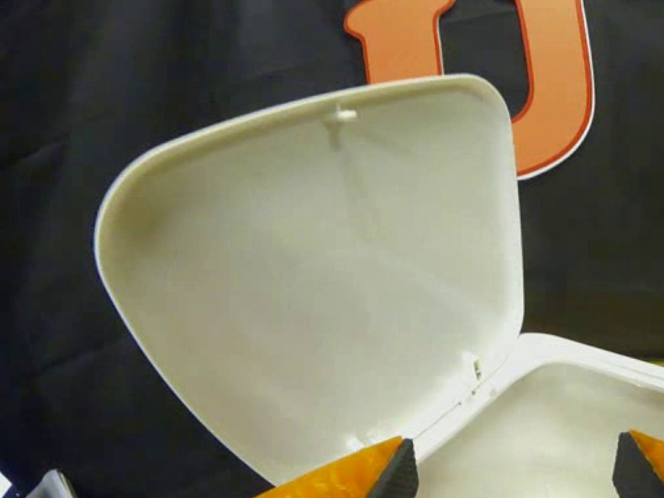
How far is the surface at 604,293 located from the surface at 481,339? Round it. 28 centimeters
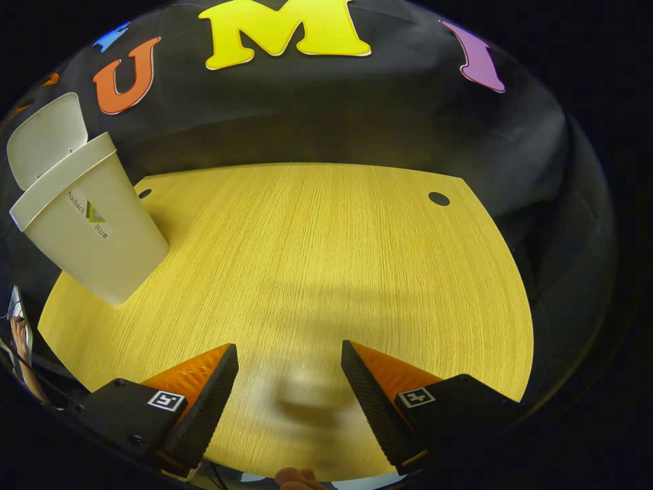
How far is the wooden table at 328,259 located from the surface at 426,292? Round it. 16 centimeters
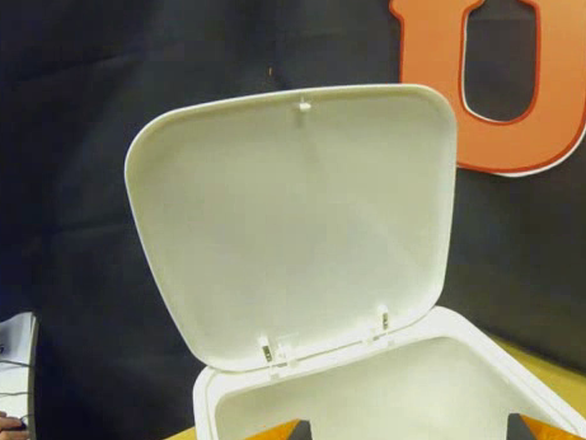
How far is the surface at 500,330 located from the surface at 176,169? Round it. 54 centimeters
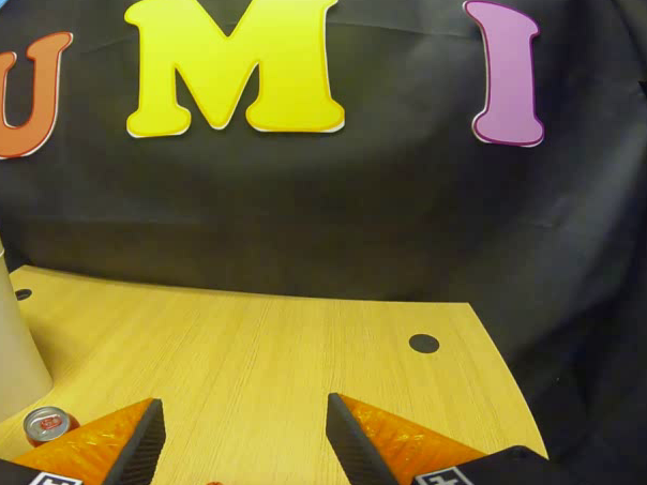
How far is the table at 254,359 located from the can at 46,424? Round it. 31 centimeters
